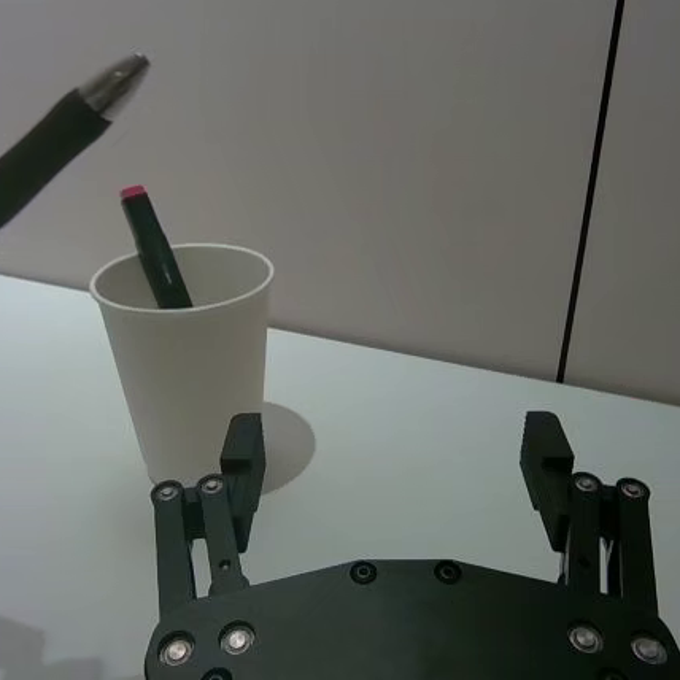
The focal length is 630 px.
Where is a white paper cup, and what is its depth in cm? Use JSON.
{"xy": [189, 363], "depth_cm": 28.4}
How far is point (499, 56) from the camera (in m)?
0.376
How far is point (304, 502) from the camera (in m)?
0.326
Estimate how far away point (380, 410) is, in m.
0.408
